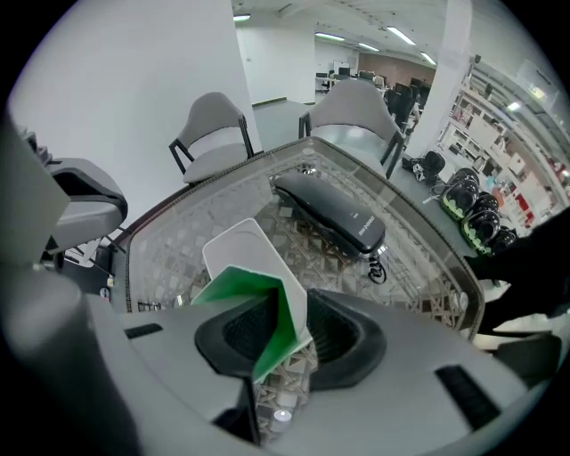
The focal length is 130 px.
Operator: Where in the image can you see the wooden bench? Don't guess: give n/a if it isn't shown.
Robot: n/a
